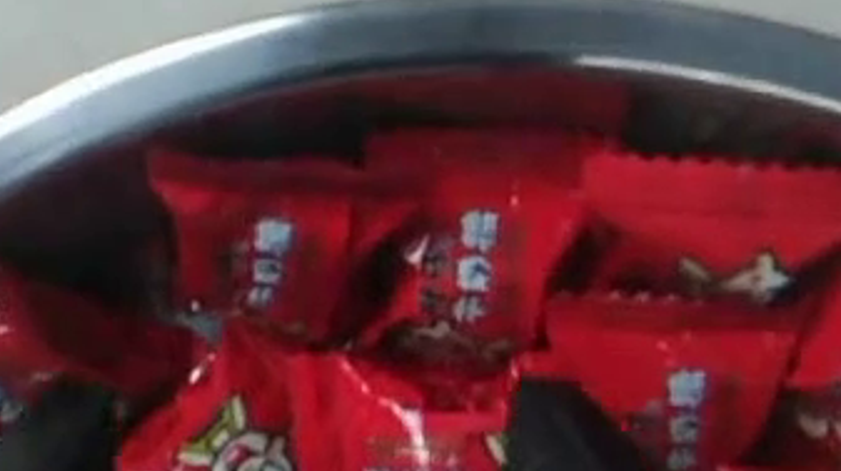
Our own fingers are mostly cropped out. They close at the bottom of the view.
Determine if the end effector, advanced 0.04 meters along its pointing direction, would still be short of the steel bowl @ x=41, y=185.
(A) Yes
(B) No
B
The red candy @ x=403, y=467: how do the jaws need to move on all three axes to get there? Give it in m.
0.011 meters right / 0.015 meters down / 0.021 meters forward
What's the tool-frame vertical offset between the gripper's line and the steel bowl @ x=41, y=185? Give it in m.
0.019 meters up
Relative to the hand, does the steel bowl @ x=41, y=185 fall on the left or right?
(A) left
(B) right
A
